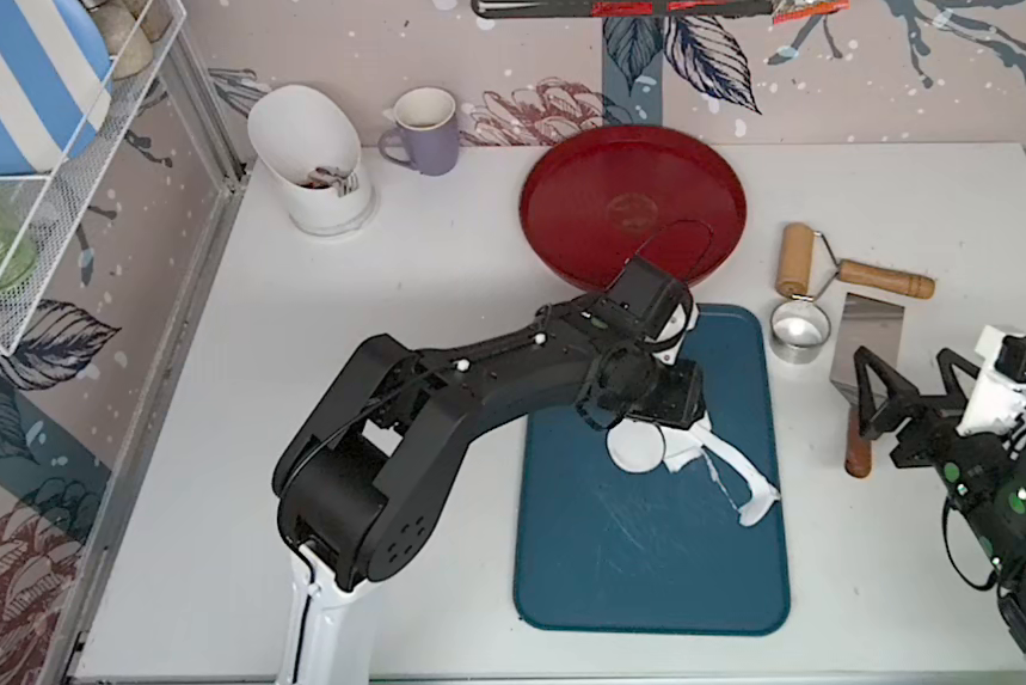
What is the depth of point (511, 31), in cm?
114.3
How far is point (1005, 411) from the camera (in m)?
0.690
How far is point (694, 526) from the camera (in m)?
0.893
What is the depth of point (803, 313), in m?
1.047
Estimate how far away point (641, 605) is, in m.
0.848
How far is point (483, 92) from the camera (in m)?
1.210
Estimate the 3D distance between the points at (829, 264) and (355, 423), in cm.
72.3
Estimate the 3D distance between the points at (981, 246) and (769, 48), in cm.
38.4
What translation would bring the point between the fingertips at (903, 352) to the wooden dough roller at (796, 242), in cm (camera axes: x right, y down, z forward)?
-2.7, -9.7, 31.9
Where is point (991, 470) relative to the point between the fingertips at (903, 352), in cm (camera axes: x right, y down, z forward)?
3.0, 7.8, -11.2
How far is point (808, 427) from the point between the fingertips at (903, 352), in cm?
20.6
